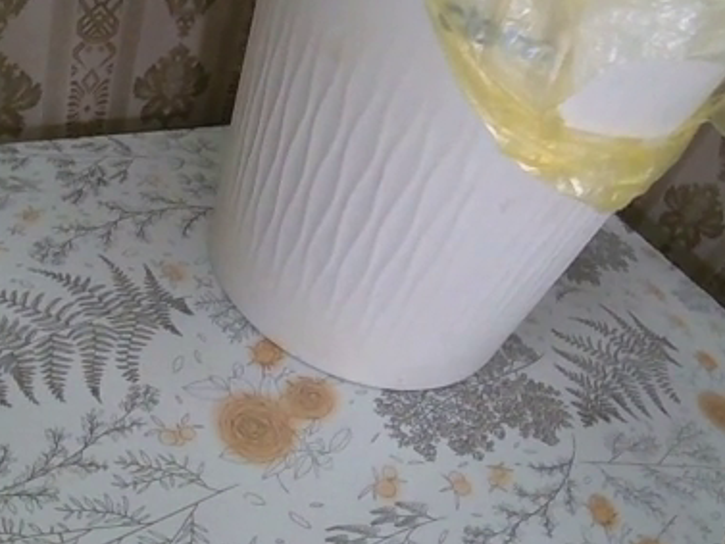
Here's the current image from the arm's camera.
- Say the depth of pixel (343, 345).
Options: 92.1 centimeters | 43.4 centimeters
- 43.4 centimeters
- Say the depth of pixel (425, 47).
Options: 59.0 centimeters | 31.0 centimeters
- 31.0 centimeters
- Say the depth of pixel (43, 262).
Options: 43.6 centimeters | 71.0 centimeters
- 43.6 centimeters
- Say the depth of pixel (549, 395).
Options: 51.3 centimeters | 28.0 centimeters
- 51.3 centimeters
